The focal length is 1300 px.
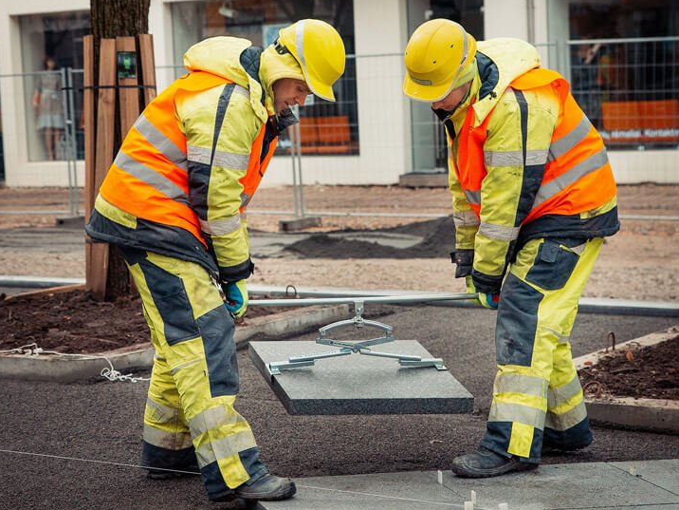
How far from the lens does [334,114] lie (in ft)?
63.6

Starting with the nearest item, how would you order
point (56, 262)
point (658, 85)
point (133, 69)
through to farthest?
point (133, 69) → point (56, 262) → point (658, 85)

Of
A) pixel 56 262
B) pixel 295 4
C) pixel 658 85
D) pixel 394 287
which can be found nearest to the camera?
pixel 394 287

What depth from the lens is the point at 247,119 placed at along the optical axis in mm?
4656

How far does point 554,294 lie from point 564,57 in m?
13.4

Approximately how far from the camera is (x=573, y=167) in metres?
5.11

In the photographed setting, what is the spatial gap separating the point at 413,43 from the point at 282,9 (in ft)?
56.5

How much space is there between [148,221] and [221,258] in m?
0.30

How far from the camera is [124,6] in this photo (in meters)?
8.43

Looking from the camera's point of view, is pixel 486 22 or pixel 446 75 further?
pixel 486 22

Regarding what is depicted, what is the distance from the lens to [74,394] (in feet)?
22.0

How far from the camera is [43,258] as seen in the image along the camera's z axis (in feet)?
41.5

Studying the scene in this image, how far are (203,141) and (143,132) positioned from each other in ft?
1.08

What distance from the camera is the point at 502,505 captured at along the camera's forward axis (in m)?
4.53

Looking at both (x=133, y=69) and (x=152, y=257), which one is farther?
(x=133, y=69)

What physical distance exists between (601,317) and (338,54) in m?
4.30

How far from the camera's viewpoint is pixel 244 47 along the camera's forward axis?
4818 mm

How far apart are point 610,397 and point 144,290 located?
230cm

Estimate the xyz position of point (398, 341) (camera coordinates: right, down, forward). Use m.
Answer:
(0.28, 0.41, 6.14)

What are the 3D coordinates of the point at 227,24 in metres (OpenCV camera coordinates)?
(-1.95, -4.00, 22.42)

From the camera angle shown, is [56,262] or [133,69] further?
[56,262]

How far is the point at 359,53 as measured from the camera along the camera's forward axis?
20994 millimetres

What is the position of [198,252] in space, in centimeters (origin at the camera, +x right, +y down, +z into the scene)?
(-52, -1, 480)
